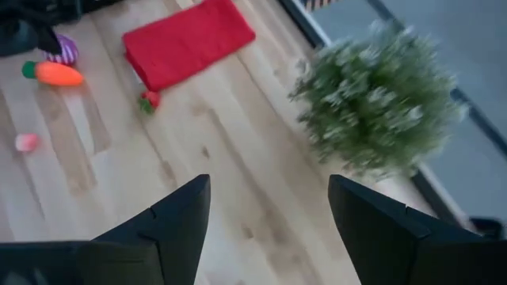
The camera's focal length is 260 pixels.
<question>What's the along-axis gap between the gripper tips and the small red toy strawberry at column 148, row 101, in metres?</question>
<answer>0.327 metres.</answer>
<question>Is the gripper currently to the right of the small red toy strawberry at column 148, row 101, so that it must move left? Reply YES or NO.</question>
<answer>YES.</answer>
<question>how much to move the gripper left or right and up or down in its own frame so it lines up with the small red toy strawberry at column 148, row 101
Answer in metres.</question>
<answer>Left by 0.182 metres / down by 0.030 metres.</answer>
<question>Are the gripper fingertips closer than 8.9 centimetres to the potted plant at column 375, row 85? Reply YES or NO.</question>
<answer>NO.</answer>
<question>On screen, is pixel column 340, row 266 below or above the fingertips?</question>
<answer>Below.</answer>
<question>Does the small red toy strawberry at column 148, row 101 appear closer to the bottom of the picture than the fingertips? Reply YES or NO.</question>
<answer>NO.</answer>
